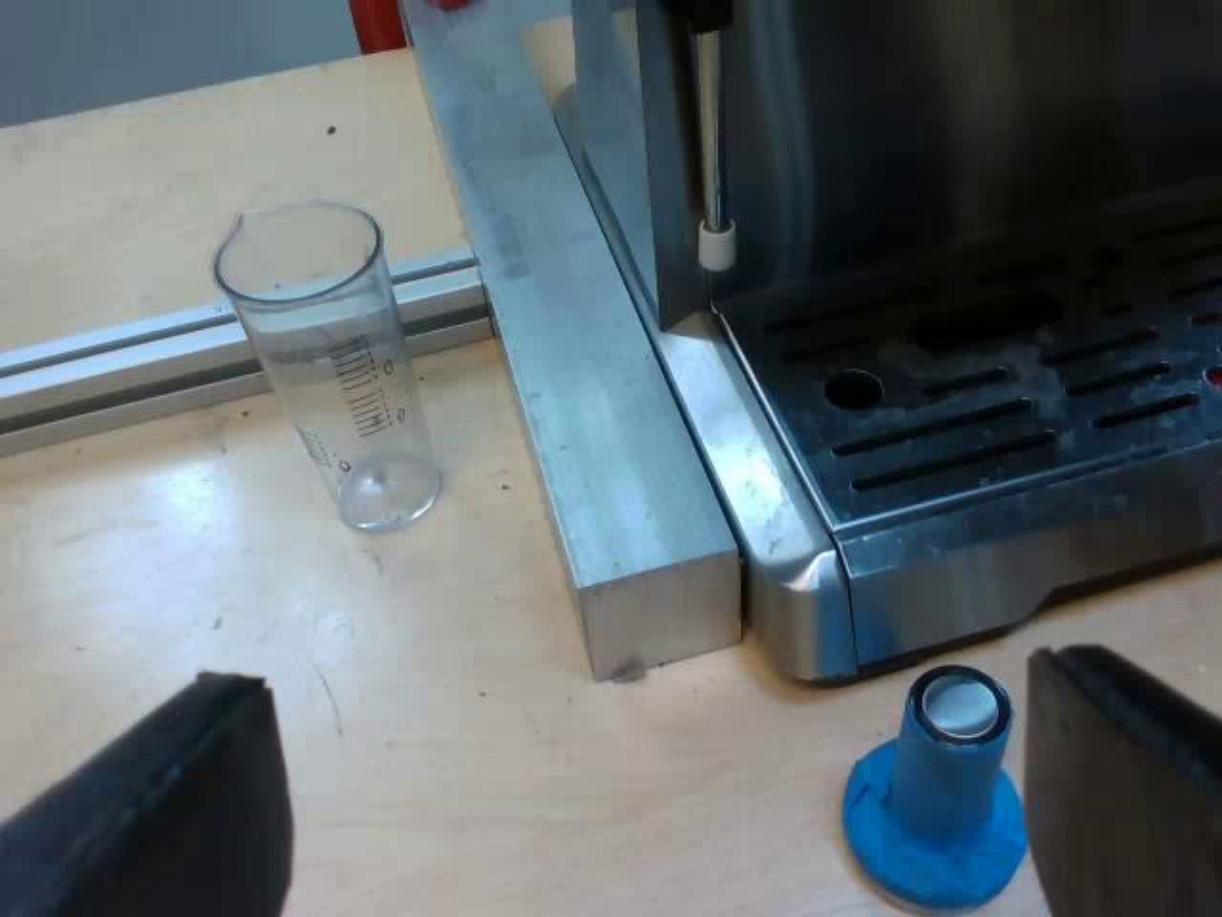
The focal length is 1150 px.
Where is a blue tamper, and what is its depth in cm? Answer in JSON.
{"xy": [936, 830], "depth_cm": 31.2}
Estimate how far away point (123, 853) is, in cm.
8.6
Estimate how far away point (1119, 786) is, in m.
0.099
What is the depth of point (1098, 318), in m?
0.396
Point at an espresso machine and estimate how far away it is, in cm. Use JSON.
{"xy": [913, 234], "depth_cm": 42.1}
